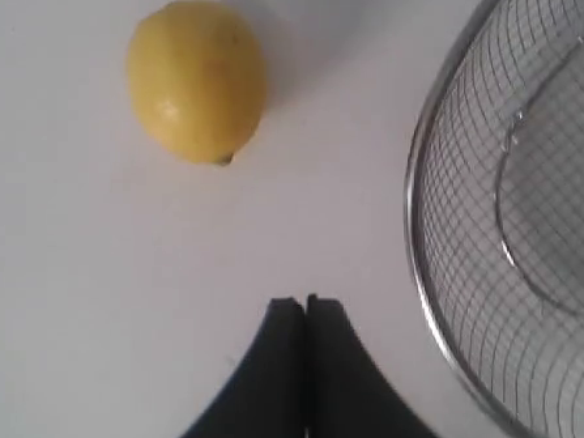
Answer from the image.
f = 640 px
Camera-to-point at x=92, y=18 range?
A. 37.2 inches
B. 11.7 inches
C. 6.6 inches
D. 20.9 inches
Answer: B
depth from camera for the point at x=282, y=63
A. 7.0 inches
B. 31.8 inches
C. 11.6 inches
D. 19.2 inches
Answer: C
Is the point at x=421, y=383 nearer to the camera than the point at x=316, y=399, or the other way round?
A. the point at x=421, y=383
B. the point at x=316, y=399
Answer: B
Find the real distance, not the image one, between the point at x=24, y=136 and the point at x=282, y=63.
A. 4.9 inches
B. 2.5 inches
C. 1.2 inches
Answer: A
